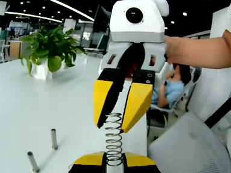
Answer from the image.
* **the pins at (x=33, y=162) z-depth:** 0.16m
* **closer to camera (the spot at pixel (x=80, y=132) vs the plant at (x=51, y=48)):** the spot at pixel (x=80, y=132)
* **the spot at pixel (x=21, y=64) depth (from camera):** 0.81m
* **straight-line distance the plant at (x=51, y=48) to the spot at pixel (x=21, y=64):** 0.52m
